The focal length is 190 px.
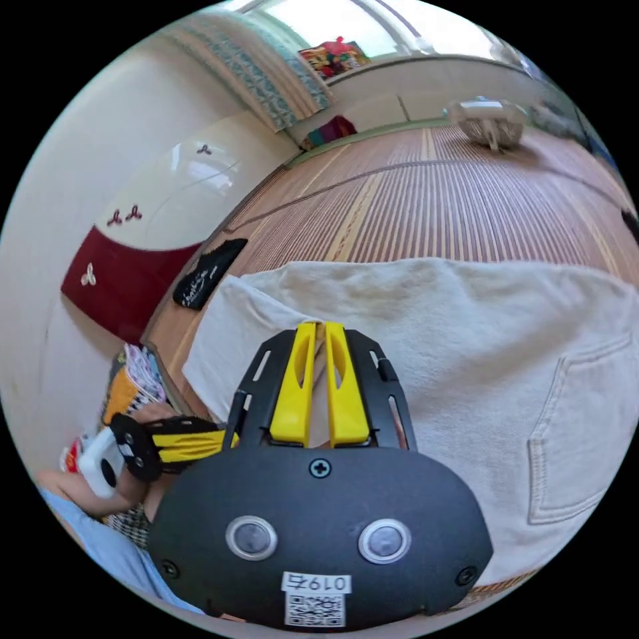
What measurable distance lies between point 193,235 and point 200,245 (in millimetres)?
98

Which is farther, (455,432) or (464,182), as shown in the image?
(464,182)

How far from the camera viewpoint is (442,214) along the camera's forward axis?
0.883 ft

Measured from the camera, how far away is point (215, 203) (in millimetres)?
1083

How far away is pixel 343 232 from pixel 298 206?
0.426 meters

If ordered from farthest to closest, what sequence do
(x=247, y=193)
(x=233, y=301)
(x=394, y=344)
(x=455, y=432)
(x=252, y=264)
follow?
(x=247, y=193), (x=252, y=264), (x=233, y=301), (x=394, y=344), (x=455, y=432)

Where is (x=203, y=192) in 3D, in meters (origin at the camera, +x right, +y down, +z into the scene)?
(-0.867, -0.956, 1.002)

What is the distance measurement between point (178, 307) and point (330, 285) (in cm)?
101.7

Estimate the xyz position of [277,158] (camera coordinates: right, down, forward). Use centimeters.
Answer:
(-43.9, -162.3, 138.7)

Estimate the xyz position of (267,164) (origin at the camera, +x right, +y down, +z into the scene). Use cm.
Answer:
(-50.9, -148.1, 132.8)

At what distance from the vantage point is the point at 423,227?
279 mm

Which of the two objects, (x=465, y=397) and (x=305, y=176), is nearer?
(x=465, y=397)

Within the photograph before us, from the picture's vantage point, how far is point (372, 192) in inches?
16.67

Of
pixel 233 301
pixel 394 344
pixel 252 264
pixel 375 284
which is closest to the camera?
pixel 394 344

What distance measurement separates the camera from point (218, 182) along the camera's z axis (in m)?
1.068

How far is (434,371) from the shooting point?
15.8 cm

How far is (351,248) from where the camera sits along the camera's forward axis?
0.346m

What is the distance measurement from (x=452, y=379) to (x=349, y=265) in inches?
8.45

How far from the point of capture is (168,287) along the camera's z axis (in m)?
0.924

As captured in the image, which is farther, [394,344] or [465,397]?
[394,344]

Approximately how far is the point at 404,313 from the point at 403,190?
0.363 metres

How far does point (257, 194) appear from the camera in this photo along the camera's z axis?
49.95 inches

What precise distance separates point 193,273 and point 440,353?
1.249 metres
